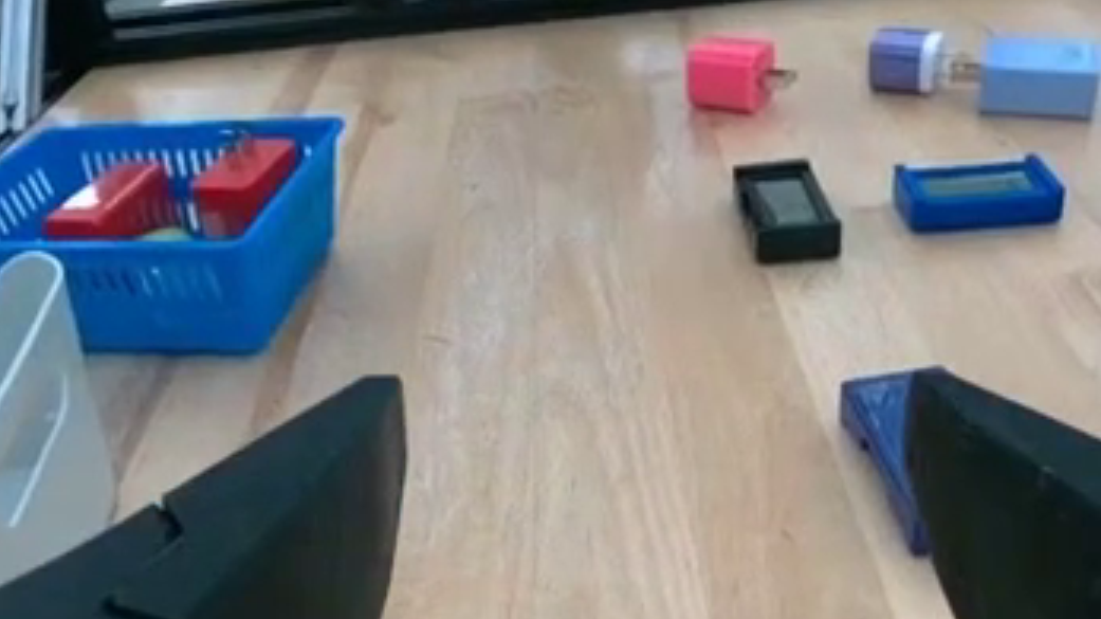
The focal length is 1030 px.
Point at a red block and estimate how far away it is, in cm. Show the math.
Location: (731, 68)
Edges: (686, 74), (772, 74)
Span in pixels = 772 − 686 = 86 px
Actual span ≈ 4.5 cm
Distance from the camera = focal length × actual span / span in pixels = 1030 × 4.5 / 86 = 53.9 cm
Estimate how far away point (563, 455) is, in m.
0.329
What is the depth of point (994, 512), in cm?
8.7
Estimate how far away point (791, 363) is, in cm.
35.9
